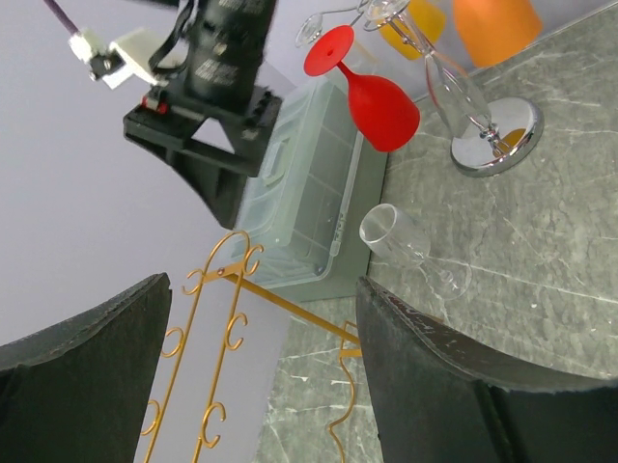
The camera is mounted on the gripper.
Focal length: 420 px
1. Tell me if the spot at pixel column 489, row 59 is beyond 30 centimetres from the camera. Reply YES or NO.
YES
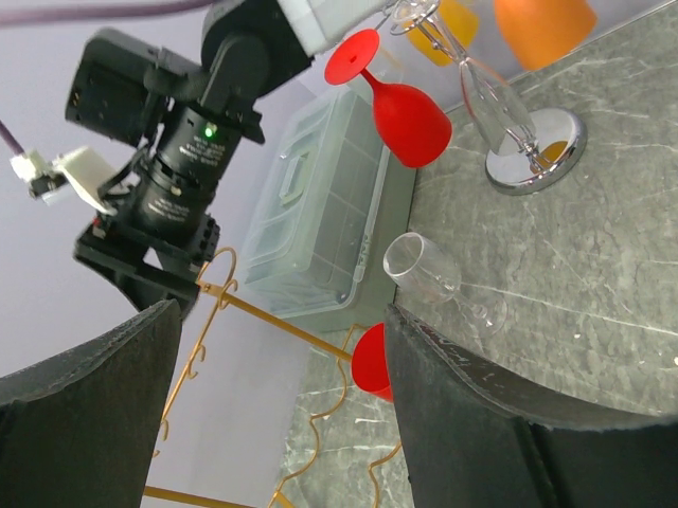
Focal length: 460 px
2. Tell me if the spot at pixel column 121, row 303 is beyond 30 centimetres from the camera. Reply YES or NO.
YES
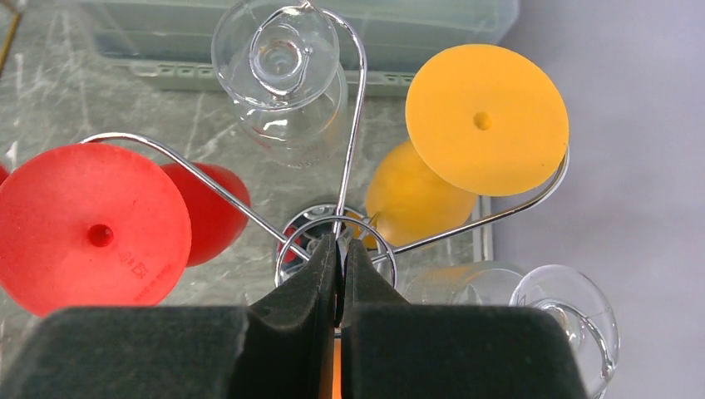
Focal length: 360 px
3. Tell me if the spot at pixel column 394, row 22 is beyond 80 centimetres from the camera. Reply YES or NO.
NO
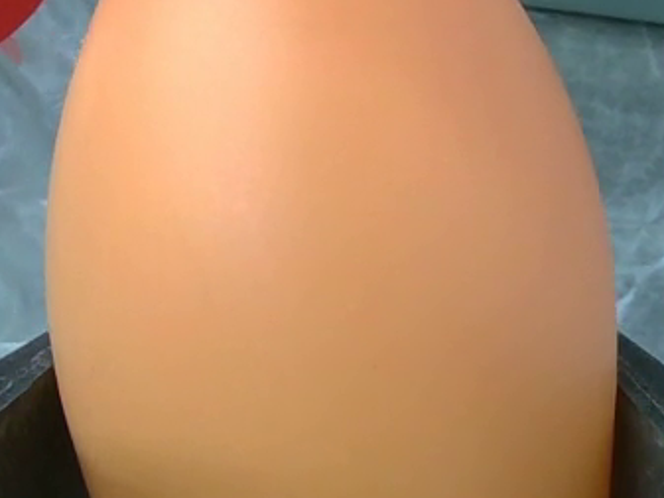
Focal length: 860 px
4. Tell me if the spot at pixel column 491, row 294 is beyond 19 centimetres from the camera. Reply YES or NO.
NO
